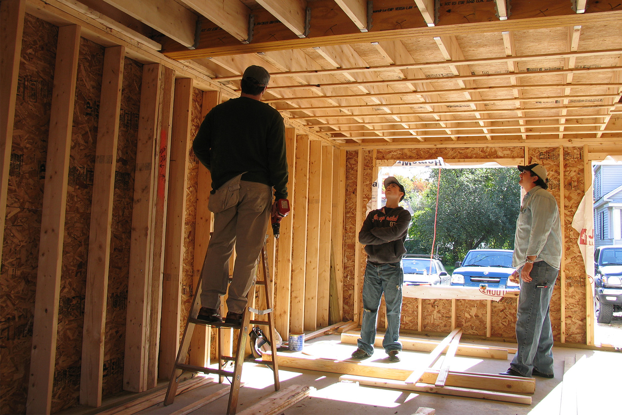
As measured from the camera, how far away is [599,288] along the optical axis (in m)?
7.97

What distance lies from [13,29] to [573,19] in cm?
336

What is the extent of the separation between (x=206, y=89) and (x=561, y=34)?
3.21 meters

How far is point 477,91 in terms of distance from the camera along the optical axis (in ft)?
13.9

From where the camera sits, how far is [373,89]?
14.8 feet

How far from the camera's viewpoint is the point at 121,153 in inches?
138

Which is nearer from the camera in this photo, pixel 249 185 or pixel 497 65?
pixel 249 185

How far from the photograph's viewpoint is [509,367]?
4484 mm

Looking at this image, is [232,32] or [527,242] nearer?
[232,32]

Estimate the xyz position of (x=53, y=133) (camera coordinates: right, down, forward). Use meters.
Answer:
(-1.68, -0.48, 2.86)

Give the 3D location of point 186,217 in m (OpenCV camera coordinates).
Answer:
(-1.16, 0.09, 4.11)

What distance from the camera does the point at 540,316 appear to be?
3.97 m

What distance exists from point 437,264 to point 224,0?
8.81 m

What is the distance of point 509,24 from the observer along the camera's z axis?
2.86m

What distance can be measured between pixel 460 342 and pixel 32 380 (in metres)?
4.87

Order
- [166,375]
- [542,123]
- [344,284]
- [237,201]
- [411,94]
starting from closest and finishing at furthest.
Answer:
[237,201]
[166,375]
[411,94]
[542,123]
[344,284]

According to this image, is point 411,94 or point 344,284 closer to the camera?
point 411,94

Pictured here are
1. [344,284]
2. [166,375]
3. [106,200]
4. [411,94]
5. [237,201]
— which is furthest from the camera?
[344,284]

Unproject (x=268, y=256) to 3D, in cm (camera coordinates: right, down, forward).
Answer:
(-51, 59, 530)

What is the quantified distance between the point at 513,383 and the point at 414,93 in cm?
285

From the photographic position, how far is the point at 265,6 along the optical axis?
279 centimetres

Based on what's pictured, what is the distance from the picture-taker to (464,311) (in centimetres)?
652

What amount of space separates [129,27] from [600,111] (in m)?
4.81
